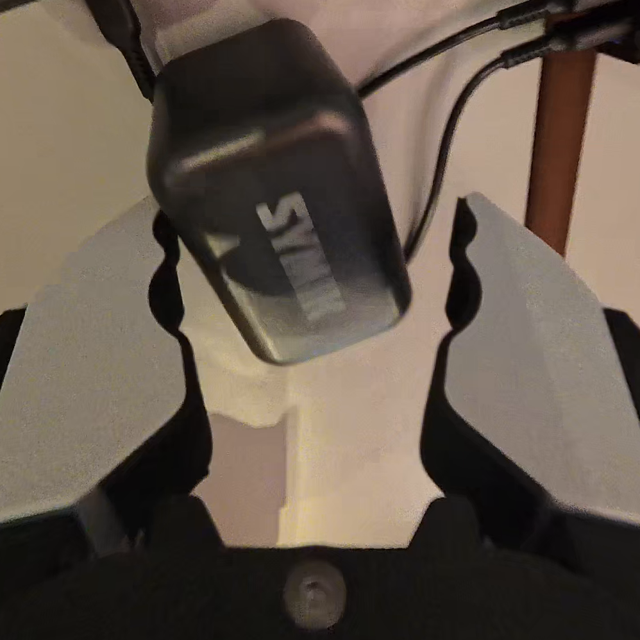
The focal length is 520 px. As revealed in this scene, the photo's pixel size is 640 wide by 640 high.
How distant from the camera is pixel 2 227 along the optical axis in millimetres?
168

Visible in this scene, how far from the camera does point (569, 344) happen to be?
84 millimetres

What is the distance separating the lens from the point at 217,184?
0.329 feet

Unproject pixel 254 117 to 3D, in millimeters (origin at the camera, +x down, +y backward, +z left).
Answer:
(-41, -96, 13)

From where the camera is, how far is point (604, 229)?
0.679ft

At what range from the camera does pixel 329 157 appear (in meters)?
0.101

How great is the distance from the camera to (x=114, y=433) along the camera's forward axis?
0.072 meters

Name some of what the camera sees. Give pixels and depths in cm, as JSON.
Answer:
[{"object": "closed black charger", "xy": [279, 194], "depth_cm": 10.5}]

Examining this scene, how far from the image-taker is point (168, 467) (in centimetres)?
7.4

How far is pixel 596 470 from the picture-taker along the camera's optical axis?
69 mm

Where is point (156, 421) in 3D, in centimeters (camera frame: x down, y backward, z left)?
(1.2, -7.3, 2.2)
